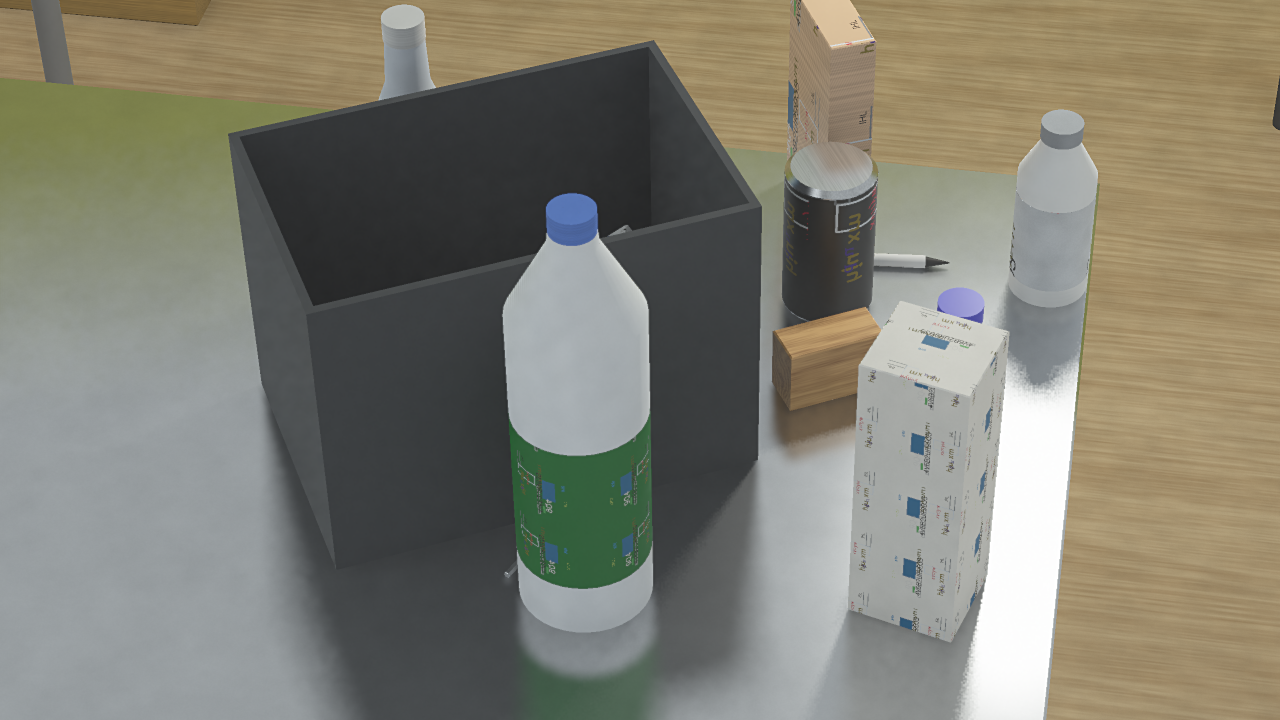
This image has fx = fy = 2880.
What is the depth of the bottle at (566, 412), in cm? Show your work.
True size ≈ 8.6 cm
Edge pixels: (509, 414), (649, 411)
Size in the image = √((649 − 509)² + (414 − 411)²) = 140 px
Distance from the camera = focal length × true size ÷ size in the image = 2880 × 8.6 ÷ 140 = 176.9 cm
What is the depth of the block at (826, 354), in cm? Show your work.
True size ≈ 5.8 cm
Edge pixels: (817, 319), (837, 397)
Size in the image = √((837 − 817)² + (397 − 319)²) = 81 px
Distance from the camera = focal length × true size ÷ size in the image = 2880 × 5.8 ÷ 81 = 206.2 cm
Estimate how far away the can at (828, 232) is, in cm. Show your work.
True size ≈ 12.7 cm
Edge pixels: (827, 316), (831, 142)
Size in the image = √((831 − 827)² + (316 − 142)²) = 174 px
Distance from the camera = focal length × true size ÷ size in the image = 2880 × 12.7 ÷ 174 = 210.2 cm
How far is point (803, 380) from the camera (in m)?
2.00
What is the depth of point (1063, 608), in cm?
272.5
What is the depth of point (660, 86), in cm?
196.6
